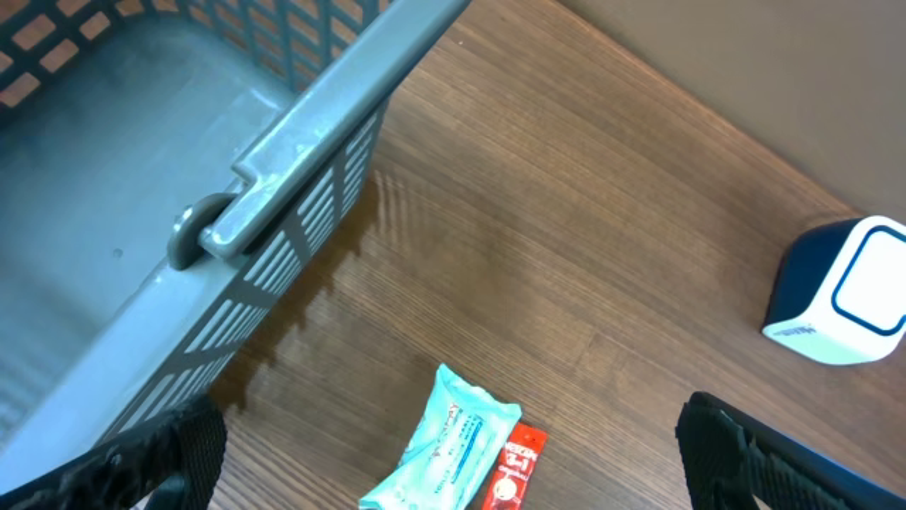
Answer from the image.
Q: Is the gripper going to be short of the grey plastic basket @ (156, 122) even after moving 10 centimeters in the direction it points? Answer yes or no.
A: yes
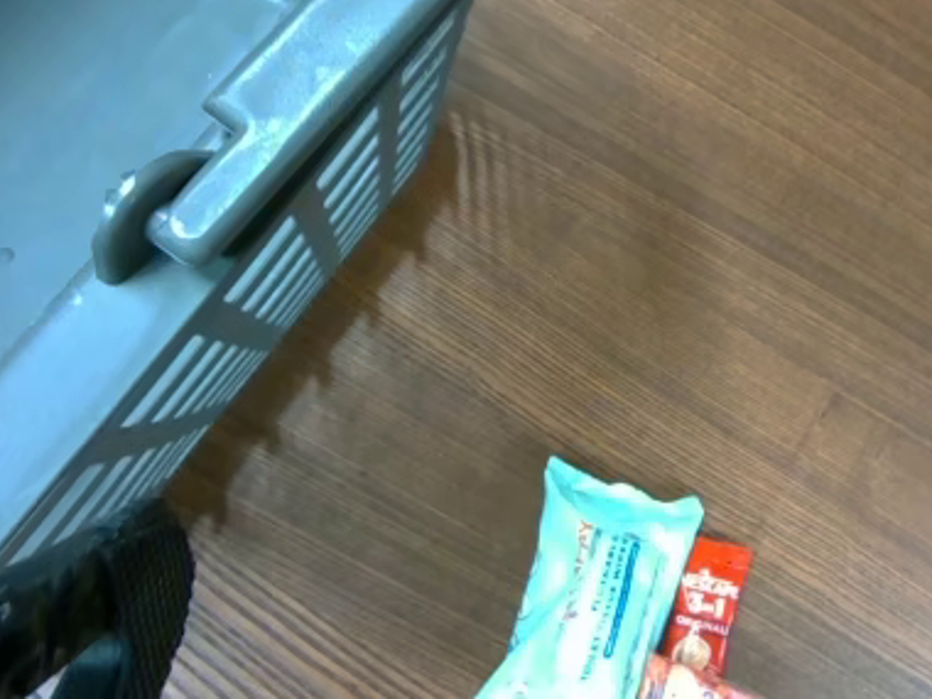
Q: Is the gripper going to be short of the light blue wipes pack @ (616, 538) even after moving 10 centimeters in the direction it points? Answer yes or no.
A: yes
